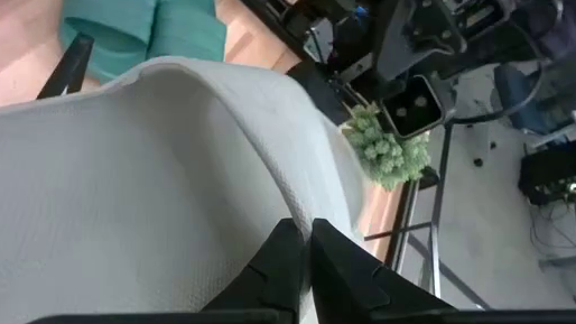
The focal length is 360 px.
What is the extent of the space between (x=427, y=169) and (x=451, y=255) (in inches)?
72.58

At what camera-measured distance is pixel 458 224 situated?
251.3 centimetres

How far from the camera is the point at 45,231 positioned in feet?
0.472

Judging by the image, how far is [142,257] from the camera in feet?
0.479

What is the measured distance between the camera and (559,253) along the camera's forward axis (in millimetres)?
3189

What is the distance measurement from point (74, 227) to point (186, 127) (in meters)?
0.062

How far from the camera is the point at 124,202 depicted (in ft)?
0.497

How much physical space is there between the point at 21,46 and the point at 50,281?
37.5 centimetres

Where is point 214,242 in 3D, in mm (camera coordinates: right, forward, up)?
(-30, 147, -33)

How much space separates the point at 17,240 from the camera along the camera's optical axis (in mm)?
142

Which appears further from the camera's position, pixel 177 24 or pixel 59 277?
pixel 177 24

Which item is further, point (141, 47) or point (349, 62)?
point (141, 47)

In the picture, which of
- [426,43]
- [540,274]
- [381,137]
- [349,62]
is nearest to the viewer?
[426,43]

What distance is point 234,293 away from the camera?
0.206 feet

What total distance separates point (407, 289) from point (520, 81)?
3.207 meters

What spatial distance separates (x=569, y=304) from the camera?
3.094 m

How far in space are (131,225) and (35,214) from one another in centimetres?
3.9

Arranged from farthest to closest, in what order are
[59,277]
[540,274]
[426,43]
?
1. [540,274]
2. [426,43]
3. [59,277]

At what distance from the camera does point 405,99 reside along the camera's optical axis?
1.021 feet

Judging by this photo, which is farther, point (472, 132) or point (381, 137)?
point (472, 132)

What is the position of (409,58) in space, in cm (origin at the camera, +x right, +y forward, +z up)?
(7.5, 23.0, 6.4)

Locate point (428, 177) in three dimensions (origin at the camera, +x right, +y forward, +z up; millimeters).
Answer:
(293, 769, -33)

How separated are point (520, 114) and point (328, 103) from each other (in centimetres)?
284.7
